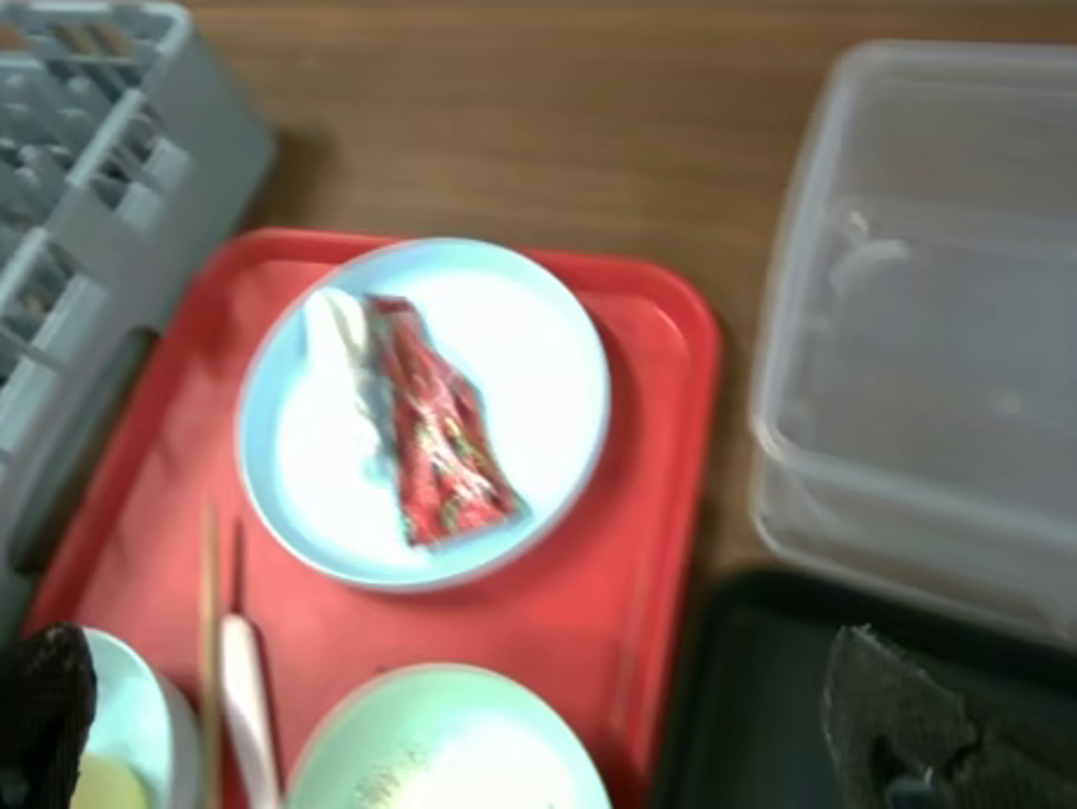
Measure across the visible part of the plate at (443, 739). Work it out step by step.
Actual size ≈ 9.8 cm
Edge pixels: (313, 737), (574, 737)
Apparent size = 574 - 313 = 261 px
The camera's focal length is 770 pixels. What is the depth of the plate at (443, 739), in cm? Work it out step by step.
Depth = focal length * actual size / apparent size = 770 * 9.8 / 261 = 28.9 cm
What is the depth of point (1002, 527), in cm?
21.5
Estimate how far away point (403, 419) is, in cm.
37.4
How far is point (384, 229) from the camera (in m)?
0.456
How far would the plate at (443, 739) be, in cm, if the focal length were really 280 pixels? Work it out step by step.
Depth = focal length * actual size / apparent size = 280 * 9.8 / 261 = 10.5 cm
